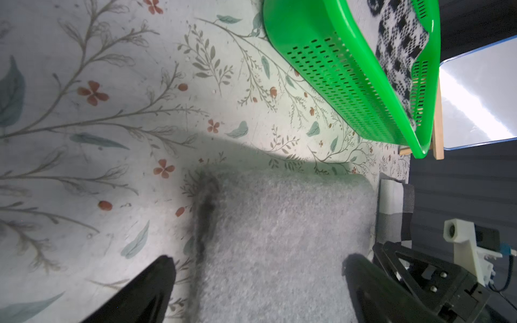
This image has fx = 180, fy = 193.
The lateral move that lines the hand up with the basket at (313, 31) is 2 in to the right.
To be level with the basket, the gripper must still advance 5 in.
For the jaws to point directly at the basket, the camera frame direction is up.
